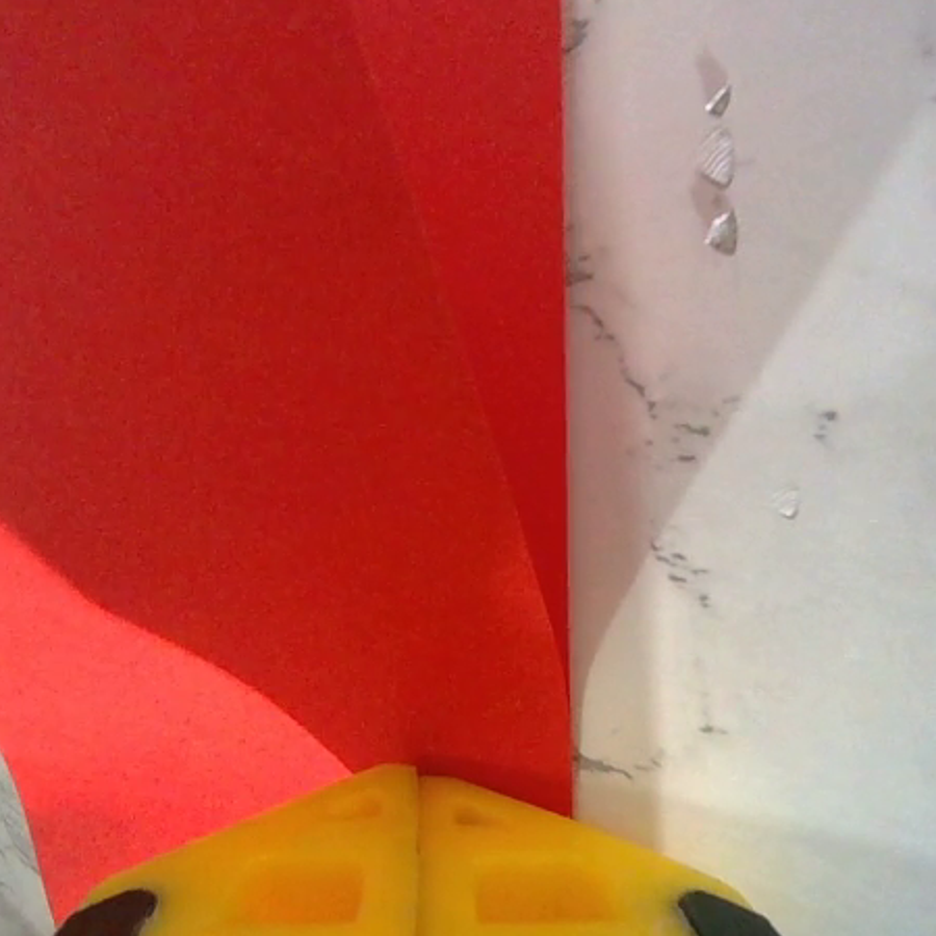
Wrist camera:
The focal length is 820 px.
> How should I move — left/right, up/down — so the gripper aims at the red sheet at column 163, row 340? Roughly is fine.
left by 0.03 m, up by 0.05 m
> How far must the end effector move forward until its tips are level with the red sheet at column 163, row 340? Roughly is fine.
roughly 0.03 m
